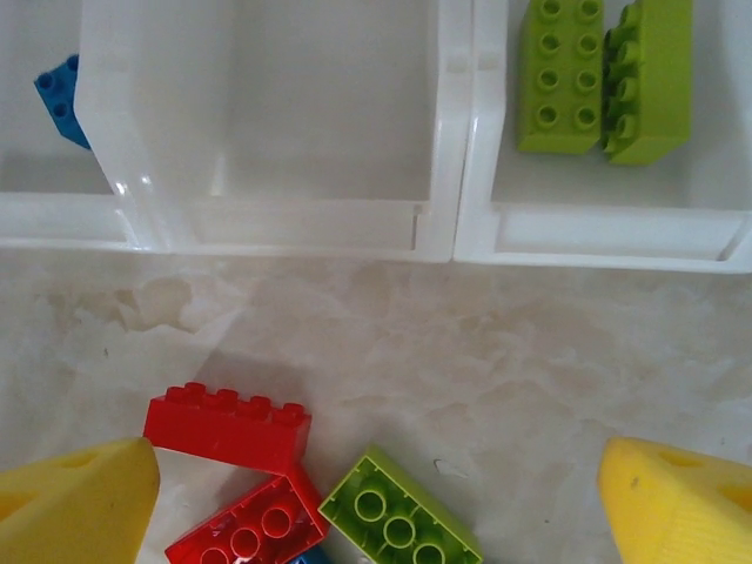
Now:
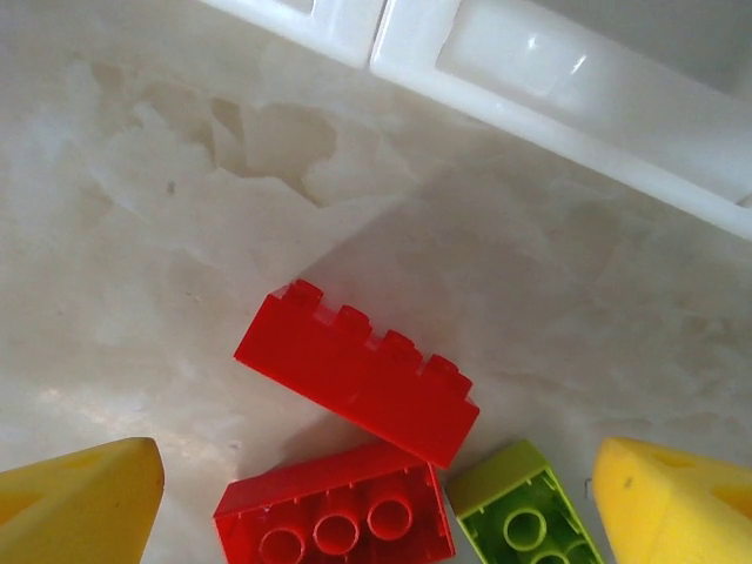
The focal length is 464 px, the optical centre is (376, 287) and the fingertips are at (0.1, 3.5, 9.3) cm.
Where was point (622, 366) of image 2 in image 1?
[426, 369]
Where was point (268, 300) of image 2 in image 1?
[152, 403]
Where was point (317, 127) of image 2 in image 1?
[178, 285]
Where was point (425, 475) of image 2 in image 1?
[288, 485]
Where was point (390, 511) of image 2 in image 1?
[277, 518]
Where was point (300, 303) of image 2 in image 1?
[176, 399]
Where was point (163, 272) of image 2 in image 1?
[113, 404]
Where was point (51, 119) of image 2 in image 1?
[32, 335]
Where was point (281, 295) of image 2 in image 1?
[164, 397]
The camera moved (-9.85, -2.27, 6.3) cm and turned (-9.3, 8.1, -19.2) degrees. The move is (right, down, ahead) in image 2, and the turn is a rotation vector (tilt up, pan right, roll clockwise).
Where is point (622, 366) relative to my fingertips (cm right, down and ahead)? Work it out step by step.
In image 1: (426, 369)
Lens distortion: small
Corrected for the turn = (426, 369) rotated by (9.3, -8.1, 19.2) degrees = (344, 295)
Parallax in x = 344 - 622 = -278 px
Pixels from centre = 344 - 376 = -32 px
Depth = (focal length * move right - pixels from centre * move ahead) / parallax = (464 * (-9.85) - (-32) * 6.3) / (-278) = (-4570.4 - (-201.6)) / (-278) = -4368.8 / (-278) = 15.7 cm
Right of the camera = (x - centre x) * depth / focal length = (622 - 376) * 15.7 / 464 = 8.3 cm
Down from the camera = (y - centre y) * depth / focal length = (366 - 287) * 15.7 / 464 = 2.7 cm
Offset = (right, down, depth) - fingertips = (8.3, 2.7, 15.7) - (0.1, 3.5, 9.3) = (8.2, -0.8, 6.4) cm
If I closed now, would that point be between the fingertips? no
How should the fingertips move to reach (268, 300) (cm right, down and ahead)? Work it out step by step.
In image 1: (152, 403)
Lens distortion: small
Corrected for the turn = (152, 403) rotated by (9.3, -8.1, 19.2) degrees = (54, 237)
Parallax in x = 54 - 268 = -214 px
Pixels from centre = 54 - 376 = -322 px
Depth = (focal length * move right - pixels from centre * move ahead) / parallax = (464 * (-9.85) - (-322) * 6.3) / (-214) = (-4570.4 - (-2028.6)) / (-214) = -2541.8 / (-214) = 11.9 cm
Right of the camera = (x - centre x) * depth / focal length = (268 - 376) * 11.9 / 464 = -2.8 cm
Down from the camera = (y - centre y) * depth / focal length = (300 - 287) * 11.9 / 464 = 0.3 cm
Offset = (right, down, depth) - fingertips = (-2.8, 0.3, 11.9) - (0.1, 3.5, 9.3) = (-2.9, -3.2, 2.6) cm
If I closed now, would that point be between the fingertips? no
